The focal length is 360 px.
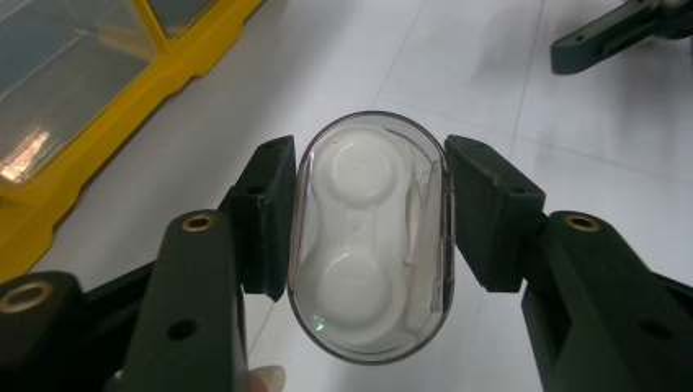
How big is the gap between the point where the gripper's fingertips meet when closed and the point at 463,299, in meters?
0.099

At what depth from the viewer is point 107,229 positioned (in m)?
0.192

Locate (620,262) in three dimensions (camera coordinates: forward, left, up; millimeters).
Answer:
(65, -51, -12)

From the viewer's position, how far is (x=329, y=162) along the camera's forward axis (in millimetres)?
85

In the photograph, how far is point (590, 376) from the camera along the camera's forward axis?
5.5cm

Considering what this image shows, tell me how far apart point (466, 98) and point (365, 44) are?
0.293 ft

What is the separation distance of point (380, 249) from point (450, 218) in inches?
0.88

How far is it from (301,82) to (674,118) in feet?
0.809

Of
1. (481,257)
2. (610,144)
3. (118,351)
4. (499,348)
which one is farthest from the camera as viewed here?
(610,144)

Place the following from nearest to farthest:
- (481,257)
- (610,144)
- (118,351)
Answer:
1. (118,351)
2. (481,257)
3. (610,144)

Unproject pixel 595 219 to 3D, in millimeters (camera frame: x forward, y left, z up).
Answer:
(77, -55, -5)

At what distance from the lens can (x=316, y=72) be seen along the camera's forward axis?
0.256 metres

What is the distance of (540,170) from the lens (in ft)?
0.687

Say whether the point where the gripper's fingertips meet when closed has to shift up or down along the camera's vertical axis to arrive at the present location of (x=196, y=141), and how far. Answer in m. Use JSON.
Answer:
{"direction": "up", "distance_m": 0.030}

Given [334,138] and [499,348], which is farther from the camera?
[499,348]

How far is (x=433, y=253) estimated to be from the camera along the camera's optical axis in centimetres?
8.2

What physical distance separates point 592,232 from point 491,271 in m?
0.025

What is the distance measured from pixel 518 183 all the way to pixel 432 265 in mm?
28

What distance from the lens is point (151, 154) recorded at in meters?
0.218

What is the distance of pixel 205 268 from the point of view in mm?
64

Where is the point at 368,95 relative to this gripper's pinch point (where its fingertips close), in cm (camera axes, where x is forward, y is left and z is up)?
(13.6, -1.1, 6.4)

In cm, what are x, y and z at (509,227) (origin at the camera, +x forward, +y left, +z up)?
(8.3, -3.8, -0.7)

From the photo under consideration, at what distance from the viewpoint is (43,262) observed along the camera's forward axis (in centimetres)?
18.3

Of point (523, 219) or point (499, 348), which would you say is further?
point (499, 348)

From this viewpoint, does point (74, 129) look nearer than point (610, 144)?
Yes

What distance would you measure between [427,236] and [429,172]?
0.016 meters

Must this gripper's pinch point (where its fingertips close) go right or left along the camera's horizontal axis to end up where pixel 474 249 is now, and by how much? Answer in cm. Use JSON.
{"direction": "right", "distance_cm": 3.0}
